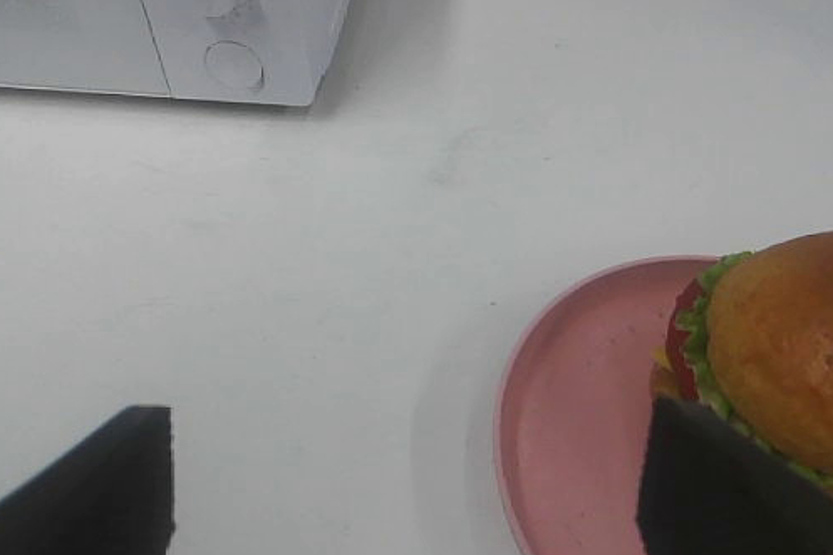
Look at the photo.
**Tell me the along-axis distance from the gripper's tips to the pink plate near 585,428. Use inches. Roughly is fine. Tell me briefly.**
9 inches or so.

**Measure how far the burger near 815,352 is from the gripper's fingertips. Use inches. Roughly is fine. Tell me briefly.**
Something like 10 inches.

**How far sideways must you move the gripper to be aligned with the pink plate near 585,428? Use inches. Roughly is fine. Tell me briefly.**
3 inches right, roughly.

